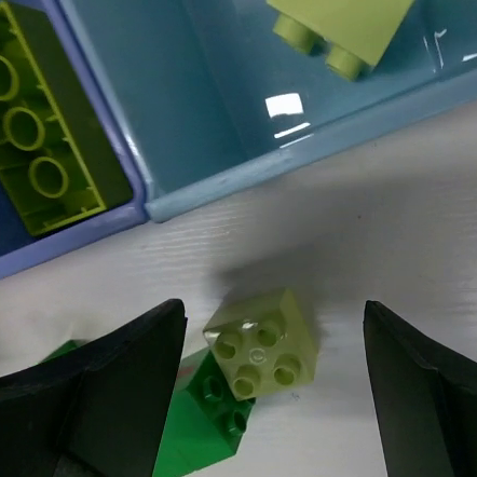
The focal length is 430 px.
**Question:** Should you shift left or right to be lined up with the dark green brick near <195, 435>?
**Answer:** Left.

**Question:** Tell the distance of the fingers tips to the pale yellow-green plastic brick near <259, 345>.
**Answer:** Approximately 13 millimeters.

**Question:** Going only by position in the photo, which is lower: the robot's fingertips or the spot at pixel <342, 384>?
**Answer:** The spot at pixel <342, 384>.

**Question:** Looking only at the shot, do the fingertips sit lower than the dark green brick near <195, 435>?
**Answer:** No.

